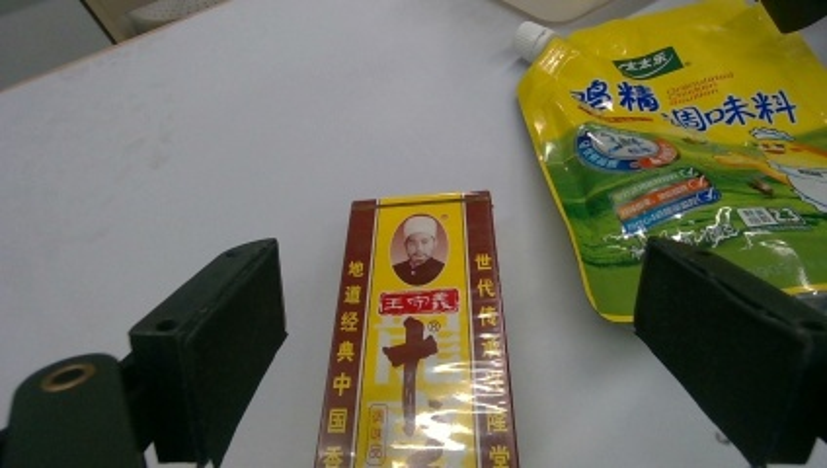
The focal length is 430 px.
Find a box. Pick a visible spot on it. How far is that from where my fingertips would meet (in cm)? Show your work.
Where the fingertips would meet: at (450, 262), depth ≈ 11.4 cm
Box: at (418, 412), depth ≈ 12.6 cm
Forward = object depth - fingertip depth = 12.6 - 11.4 = 1.2 cm
Right of the fingertips ≈ -0.8 cm
Down from the fingertips ≈ 4.6 cm
Straight-line distance = √(forward² + right² + down²) = √(1.2² + (-0.8)² + 4.6²) = 4.8 cm
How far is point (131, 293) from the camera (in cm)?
19.7
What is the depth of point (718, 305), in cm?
7.3
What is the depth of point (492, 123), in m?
0.232
